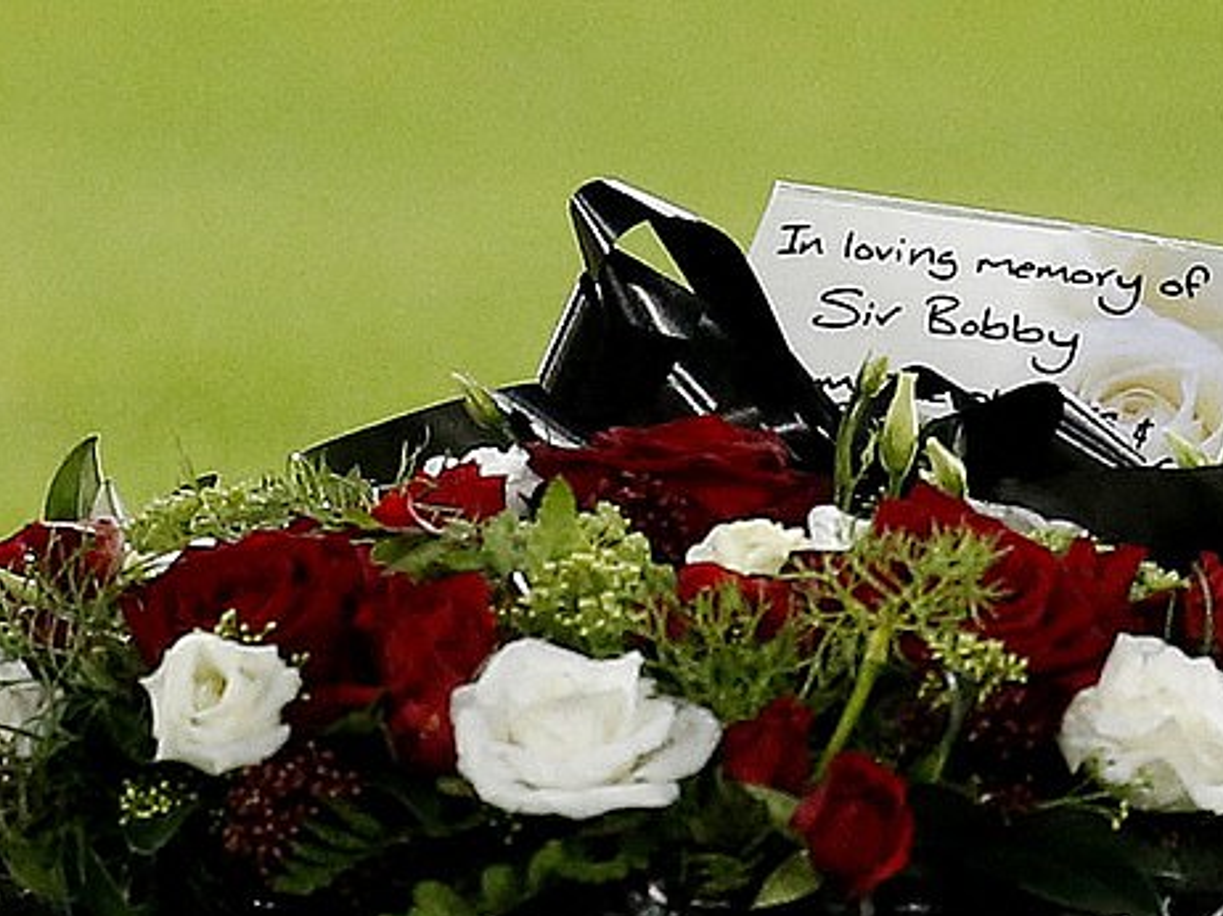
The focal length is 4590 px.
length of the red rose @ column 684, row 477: 6.9 centimeters
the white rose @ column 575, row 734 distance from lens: 96.3 centimeters
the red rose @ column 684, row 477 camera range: 106.6 centimeters
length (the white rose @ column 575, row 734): 5.5 centimeters
